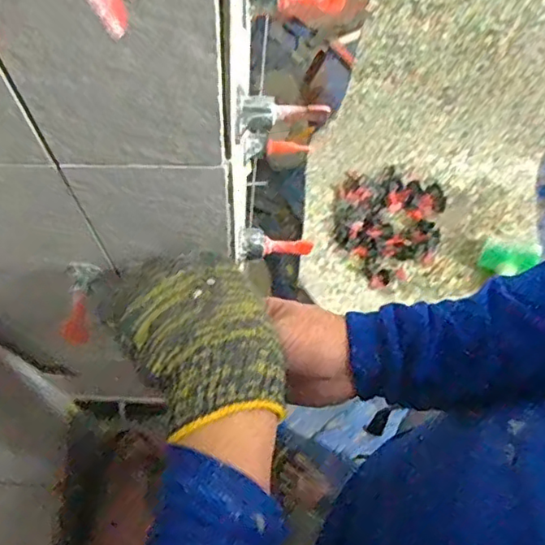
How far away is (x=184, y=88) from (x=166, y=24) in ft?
0.114

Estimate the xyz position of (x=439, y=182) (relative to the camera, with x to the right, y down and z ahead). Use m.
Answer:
(0.327, -0.172, 1.223)

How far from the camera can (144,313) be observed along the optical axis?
33.7 centimetres

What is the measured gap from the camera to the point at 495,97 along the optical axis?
1.141m

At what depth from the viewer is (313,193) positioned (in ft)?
3.916

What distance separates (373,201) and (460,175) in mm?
205

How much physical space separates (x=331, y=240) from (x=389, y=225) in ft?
0.396

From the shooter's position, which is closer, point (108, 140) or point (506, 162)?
point (108, 140)

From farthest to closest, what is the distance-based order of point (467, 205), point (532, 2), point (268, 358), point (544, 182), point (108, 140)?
point (544, 182), point (467, 205), point (532, 2), point (268, 358), point (108, 140)

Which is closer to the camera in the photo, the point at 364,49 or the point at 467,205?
the point at 364,49

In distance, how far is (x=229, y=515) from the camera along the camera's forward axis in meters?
0.342

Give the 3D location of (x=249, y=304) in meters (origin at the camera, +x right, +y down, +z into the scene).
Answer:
(-0.015, 0.021, 0.352)

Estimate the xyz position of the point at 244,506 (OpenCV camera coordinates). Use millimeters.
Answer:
(-19, 150, 350)

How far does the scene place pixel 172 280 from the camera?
34.8cm

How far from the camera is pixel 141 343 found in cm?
33.3

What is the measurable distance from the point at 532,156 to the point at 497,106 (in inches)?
5.44

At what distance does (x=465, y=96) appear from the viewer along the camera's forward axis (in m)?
1.140

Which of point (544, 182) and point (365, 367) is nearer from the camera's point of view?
point (365, 367)

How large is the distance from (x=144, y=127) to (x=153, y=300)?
10.4cm

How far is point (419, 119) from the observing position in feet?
3.857

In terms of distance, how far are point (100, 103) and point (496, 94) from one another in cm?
102.4

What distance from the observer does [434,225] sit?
1194 mm

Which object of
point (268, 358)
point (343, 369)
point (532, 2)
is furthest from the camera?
point (532, 2)
